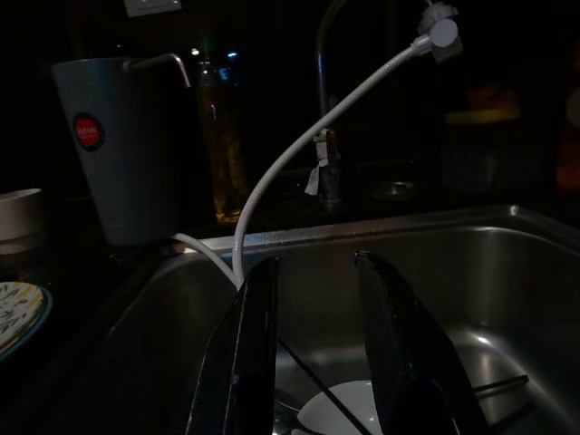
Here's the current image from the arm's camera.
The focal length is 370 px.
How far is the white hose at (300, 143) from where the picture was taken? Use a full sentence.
The camera sees the white hose at (300, 143) at a depth of 43.5cm.
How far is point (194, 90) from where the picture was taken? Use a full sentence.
The camera sees point (194, 90) at a depth of 51.9cm.
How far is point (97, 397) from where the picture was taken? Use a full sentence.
The camera sees point (97, 397) at a depth of 31.5cm.
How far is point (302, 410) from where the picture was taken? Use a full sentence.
The camera sees point (302, 410) at a depth of 43.1cm.
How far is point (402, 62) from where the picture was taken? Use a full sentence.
The camera sees point (402, 62) at a depth of 42.4cm.
